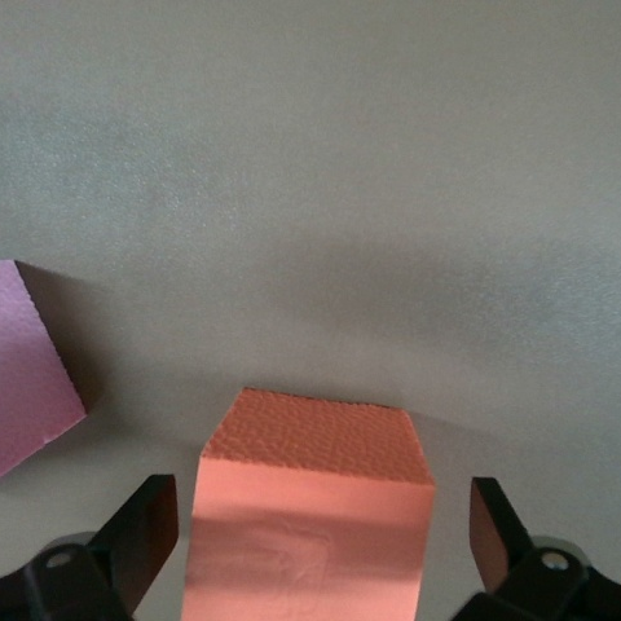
How far are you from the pink block at pixel (x=315, y=490)? Measure from the fingertips. Use centimetres. Digits only.
=> 5
